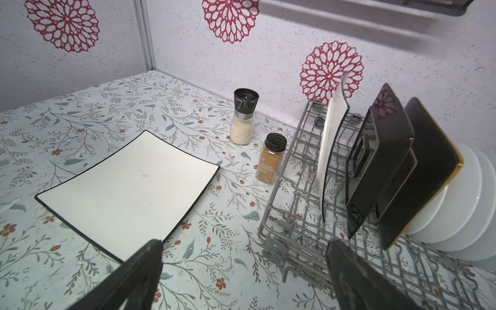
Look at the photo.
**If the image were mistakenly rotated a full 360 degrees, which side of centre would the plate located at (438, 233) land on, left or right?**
right

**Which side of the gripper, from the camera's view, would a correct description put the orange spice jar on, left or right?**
right

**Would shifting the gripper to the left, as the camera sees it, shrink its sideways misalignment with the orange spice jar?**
no

